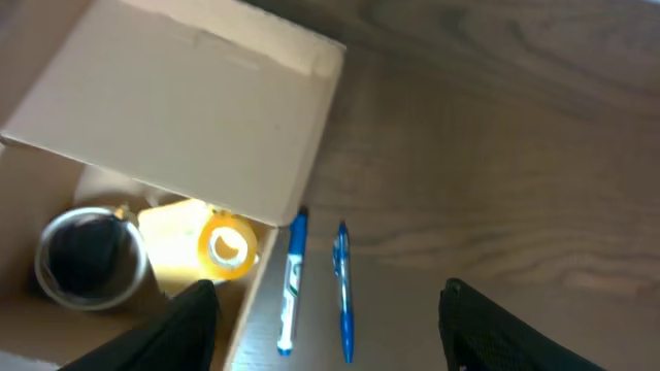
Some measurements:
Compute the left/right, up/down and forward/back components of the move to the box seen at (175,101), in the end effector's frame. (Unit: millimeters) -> Left: 113 mm; up: 24 mm; forward: 177 mm.
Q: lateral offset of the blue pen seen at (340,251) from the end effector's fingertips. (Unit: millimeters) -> Right: 13 mm.
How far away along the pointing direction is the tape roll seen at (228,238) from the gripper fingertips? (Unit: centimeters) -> 17.7 cm.
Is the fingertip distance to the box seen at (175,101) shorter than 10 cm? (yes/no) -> No.
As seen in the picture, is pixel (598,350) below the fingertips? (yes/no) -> Yes.
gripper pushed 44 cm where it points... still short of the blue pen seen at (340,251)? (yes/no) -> No.
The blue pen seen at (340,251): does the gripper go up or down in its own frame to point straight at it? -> Down.
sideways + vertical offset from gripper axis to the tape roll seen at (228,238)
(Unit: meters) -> Left: 0.089 m; down: 0.096 m.
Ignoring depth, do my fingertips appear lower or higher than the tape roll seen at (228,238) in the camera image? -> Lower.
